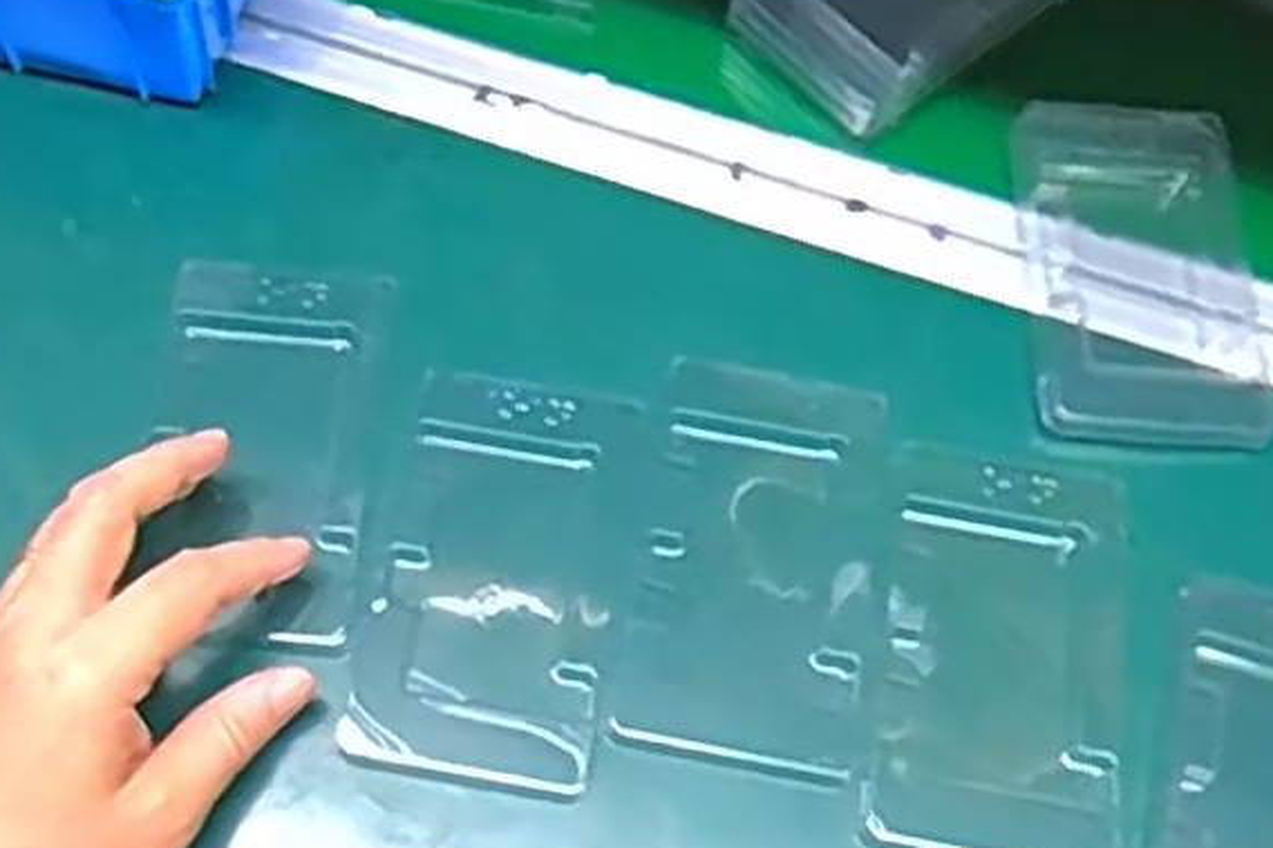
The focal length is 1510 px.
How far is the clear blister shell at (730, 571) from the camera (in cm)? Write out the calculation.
Edge pixels: (796, 377), (727, 762)
Real size ≈ 12.2 cm
Apparent size = √((796 - 727)² + (762 - 377)²) = 391 px
Distance = focal length × real size / apparent size = 1510 × 12.2 / 391 = 47.1 cm
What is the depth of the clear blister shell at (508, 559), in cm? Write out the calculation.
Edge pixels: (527, 384), (454, 779)
Real size ≈ 12.4 cm
Apparent size = √((527 - 454)² + (779 - 384)²) = 402 px
Distance = focal length × real size / apparent size = 1510 × 12.4 / 402 = 46.6 cm
